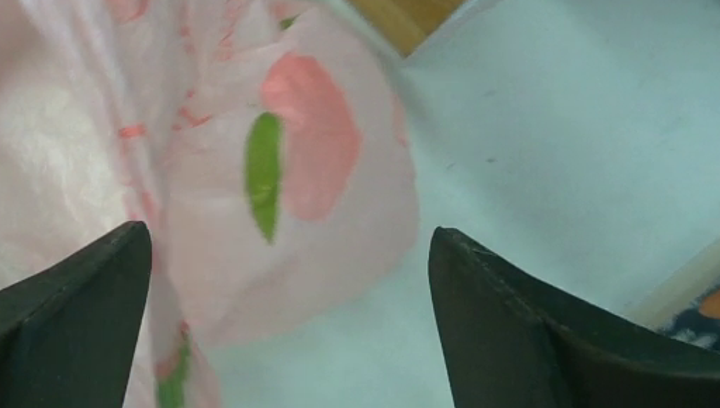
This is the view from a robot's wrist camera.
Seen from the camera, the spot at pixel 605,132 lies at a depth of 0.442m.
Measured from the camera, the spot at pixel 647,134 is 0.447m away.
The estimated depth of the spot at pixel 6,232 from the camera is 0.360m.
The range from the camera to the spot at pixel 331,390 is 0.412m.
